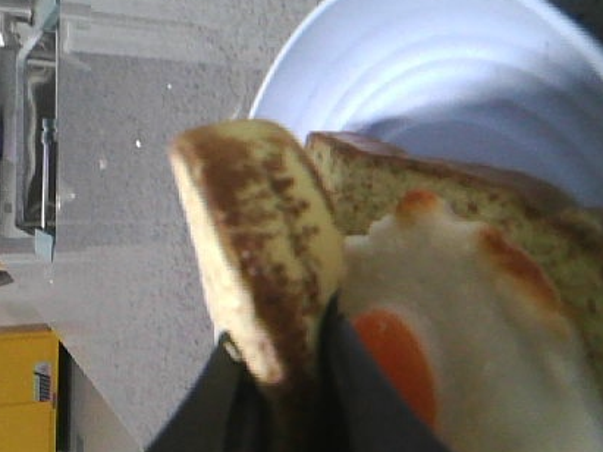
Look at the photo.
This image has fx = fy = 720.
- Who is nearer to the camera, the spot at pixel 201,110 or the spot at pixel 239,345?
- the spot at pixel 239,345
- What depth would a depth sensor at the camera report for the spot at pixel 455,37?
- approximately 189mm
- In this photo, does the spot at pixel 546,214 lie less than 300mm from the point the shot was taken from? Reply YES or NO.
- YES
